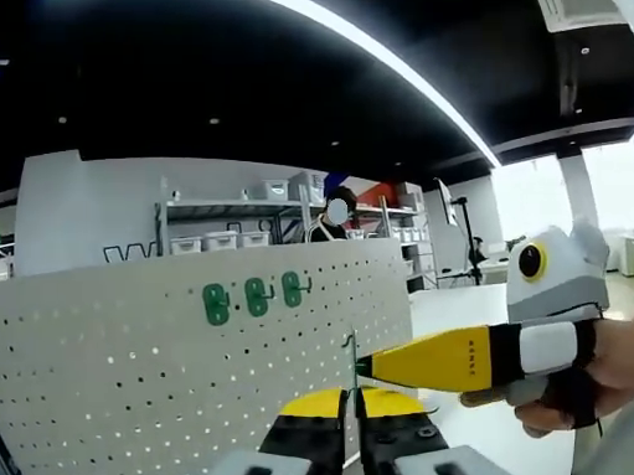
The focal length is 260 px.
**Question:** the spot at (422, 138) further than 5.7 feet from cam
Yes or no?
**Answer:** yes

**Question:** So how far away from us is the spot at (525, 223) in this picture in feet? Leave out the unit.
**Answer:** 13.6

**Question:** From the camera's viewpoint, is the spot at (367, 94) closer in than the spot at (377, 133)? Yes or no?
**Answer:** yes

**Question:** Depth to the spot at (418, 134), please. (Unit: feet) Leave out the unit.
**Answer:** 11.7

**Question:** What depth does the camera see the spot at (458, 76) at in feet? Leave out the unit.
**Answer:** 7.7

